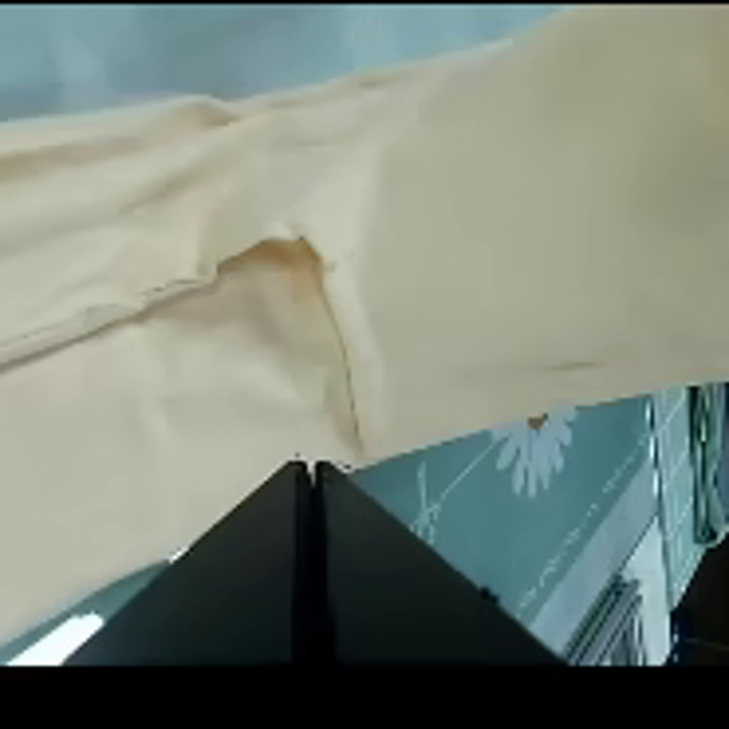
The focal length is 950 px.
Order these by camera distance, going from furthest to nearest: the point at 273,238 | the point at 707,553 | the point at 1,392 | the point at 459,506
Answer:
the point at 707,553 → the point at 459,506 → the point at 273,238 → the point at 1,392

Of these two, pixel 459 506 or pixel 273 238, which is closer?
pixel 273 238

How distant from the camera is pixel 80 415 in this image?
305 mm

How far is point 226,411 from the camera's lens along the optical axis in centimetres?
36.0

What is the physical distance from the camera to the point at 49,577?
0.971ft

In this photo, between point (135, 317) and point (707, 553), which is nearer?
point (135, 317)

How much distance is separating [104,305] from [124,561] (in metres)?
0.088

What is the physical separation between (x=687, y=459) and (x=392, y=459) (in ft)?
1.460

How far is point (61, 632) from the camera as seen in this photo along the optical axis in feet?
0.989

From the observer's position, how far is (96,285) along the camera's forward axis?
30.9 cm

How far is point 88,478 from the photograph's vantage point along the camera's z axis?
0.308 metres

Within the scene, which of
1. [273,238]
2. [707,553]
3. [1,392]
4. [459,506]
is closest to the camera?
[1,392]

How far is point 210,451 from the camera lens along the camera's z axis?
354mm

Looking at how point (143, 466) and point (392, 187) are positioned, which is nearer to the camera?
point (143, 466)

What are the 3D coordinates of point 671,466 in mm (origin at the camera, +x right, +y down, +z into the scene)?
(250, 83, 782)

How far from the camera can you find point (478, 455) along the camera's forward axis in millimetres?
520

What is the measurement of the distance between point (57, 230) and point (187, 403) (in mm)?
81

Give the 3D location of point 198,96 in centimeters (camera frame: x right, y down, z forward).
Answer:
(-6.1, -9.9, 34.4)

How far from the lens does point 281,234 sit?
1.248 ft

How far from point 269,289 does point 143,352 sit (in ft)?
0.229

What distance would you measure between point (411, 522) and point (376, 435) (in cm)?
5.8

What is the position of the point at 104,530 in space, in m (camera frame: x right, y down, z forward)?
(-0.087, 0.055, 0.313)

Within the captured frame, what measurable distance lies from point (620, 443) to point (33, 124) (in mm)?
512
